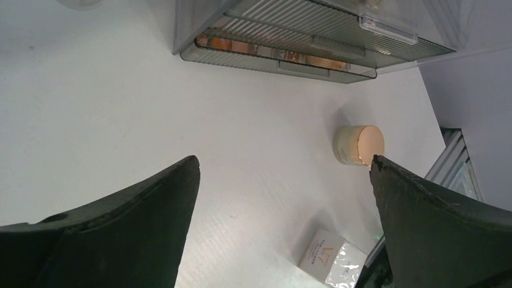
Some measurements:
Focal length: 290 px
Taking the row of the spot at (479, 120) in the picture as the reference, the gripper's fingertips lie below it.
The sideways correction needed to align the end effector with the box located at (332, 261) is 2 inches right.
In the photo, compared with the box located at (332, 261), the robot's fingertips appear higher.
